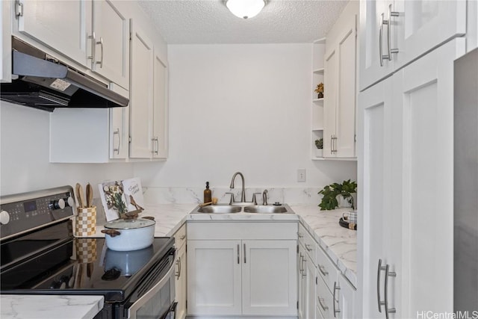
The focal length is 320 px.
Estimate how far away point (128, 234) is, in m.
1.481
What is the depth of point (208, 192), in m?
2.959
